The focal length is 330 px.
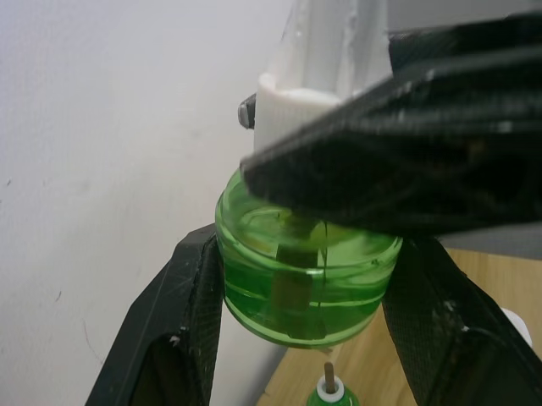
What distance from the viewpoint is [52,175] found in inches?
6.35

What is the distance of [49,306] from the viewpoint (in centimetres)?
16.2

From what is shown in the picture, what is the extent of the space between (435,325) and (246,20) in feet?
0.974

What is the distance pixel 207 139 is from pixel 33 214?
13.1 centimetres

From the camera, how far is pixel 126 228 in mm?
197

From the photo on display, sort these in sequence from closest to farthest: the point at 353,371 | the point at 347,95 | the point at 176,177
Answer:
the point at 347,95
the point at 176,177
the point at 353,371

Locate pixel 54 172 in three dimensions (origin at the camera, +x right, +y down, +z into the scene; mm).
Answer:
(-106, -13, 162)

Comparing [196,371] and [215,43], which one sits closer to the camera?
[196,371]

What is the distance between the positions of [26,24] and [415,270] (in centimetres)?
18.6

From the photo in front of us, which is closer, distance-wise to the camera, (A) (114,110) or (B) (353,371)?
(A) (114,110)

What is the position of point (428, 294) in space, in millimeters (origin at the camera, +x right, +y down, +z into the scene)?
(29, 18, 64)

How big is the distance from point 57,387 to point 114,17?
0.199 metres

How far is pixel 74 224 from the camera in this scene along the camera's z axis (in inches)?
6.73

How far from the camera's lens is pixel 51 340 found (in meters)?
0.164

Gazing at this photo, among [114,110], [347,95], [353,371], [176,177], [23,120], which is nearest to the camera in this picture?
[347,95]

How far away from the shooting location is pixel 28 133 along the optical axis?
5.96 inches

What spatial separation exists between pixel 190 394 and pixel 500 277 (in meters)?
0.454

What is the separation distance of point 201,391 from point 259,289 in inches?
0.89

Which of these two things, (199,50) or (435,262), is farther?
(199,50)

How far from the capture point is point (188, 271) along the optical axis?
67 mm

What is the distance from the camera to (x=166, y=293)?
64 mm

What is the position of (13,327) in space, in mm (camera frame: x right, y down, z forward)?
(-117, 58, 150)

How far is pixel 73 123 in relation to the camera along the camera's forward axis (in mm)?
169
